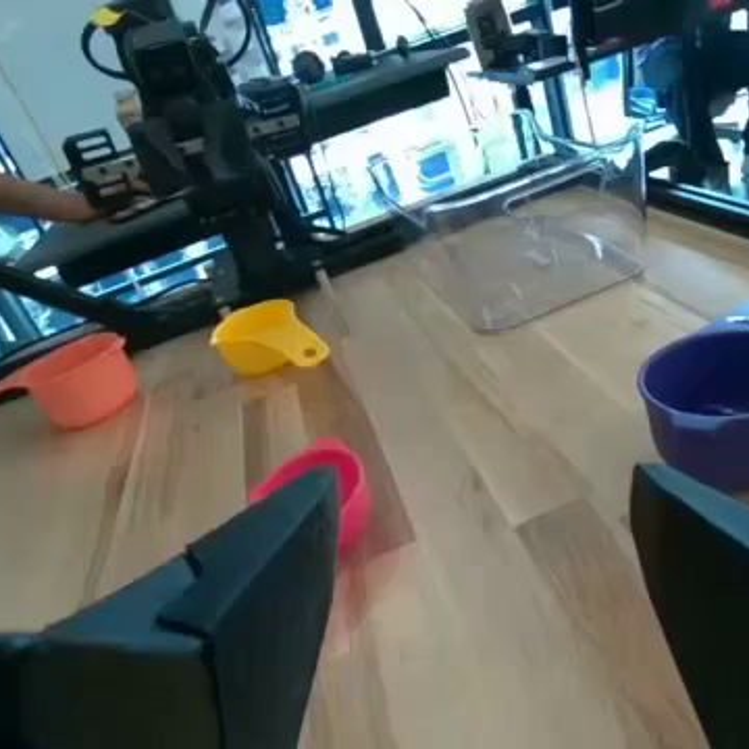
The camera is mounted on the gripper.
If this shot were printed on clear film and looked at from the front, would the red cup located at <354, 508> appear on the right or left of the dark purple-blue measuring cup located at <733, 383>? Left.
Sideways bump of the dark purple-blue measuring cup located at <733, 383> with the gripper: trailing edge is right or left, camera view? Left.
